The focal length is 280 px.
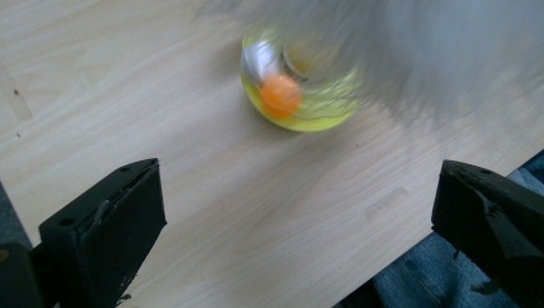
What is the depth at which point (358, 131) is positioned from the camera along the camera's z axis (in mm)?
225

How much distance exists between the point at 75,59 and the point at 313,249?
231mm

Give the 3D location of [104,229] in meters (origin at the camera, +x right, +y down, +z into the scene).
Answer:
(-0.038, 0.017, 0.063)

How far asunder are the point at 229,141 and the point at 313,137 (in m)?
0.066

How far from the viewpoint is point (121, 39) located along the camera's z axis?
0.218 metres

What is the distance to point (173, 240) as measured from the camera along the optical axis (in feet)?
0.641

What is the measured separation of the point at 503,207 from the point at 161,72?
0.724 feet

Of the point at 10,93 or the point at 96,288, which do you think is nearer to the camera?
the point at 96,288

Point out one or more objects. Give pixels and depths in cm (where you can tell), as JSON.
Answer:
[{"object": "blue-clad leg", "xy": [449, 282]}, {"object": "blurred toy", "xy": [298, 96], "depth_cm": 17.8}]

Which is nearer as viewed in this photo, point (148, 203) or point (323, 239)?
point (148, 203)

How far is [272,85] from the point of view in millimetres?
175

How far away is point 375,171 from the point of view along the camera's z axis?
0.220 metres

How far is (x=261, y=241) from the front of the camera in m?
0.202

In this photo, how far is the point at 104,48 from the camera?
21.6 centimetres

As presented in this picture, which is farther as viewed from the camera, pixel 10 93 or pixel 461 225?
pixel 10 93

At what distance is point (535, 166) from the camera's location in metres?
0.242

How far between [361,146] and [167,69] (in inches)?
6.48

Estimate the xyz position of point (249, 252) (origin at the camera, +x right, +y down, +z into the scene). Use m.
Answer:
(-0.016, 0.070, 0.199)
